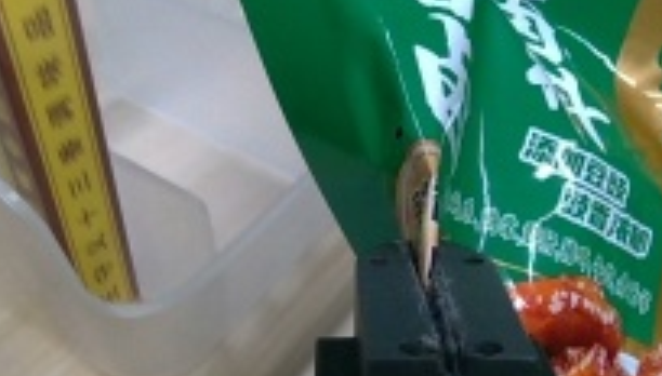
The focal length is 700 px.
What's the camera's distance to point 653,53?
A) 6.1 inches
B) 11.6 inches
A)

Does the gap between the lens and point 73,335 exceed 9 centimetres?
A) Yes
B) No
A)

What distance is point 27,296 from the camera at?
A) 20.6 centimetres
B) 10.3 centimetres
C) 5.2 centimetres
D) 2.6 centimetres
A)

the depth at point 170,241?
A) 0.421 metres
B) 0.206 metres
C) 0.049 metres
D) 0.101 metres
B)

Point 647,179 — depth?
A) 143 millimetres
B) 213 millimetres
A)

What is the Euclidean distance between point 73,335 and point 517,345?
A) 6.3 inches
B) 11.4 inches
A)

